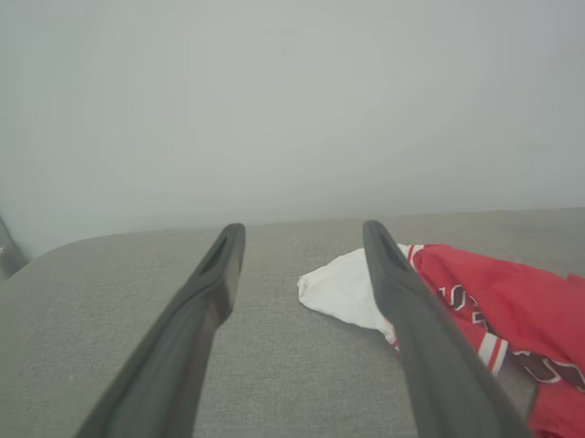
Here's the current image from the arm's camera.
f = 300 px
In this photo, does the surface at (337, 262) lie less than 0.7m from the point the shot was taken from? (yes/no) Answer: Yes
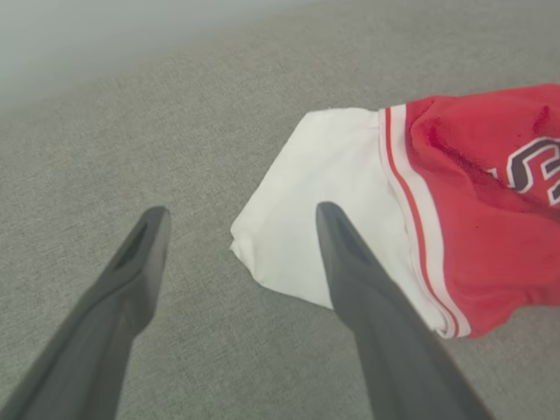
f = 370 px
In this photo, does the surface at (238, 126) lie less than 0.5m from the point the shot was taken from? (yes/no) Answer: Yes
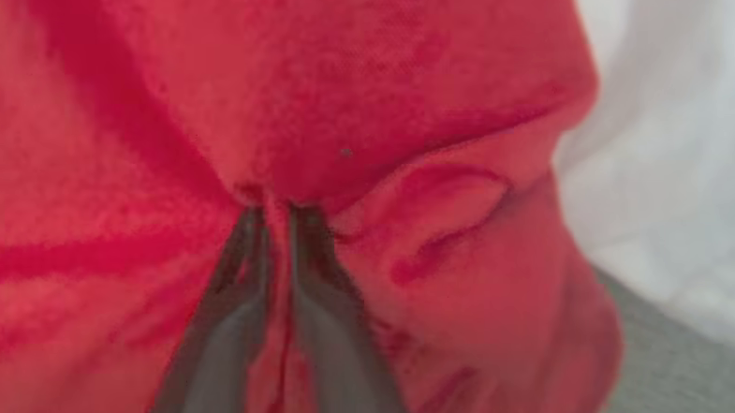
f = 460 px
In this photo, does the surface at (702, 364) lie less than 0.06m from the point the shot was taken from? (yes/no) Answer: No
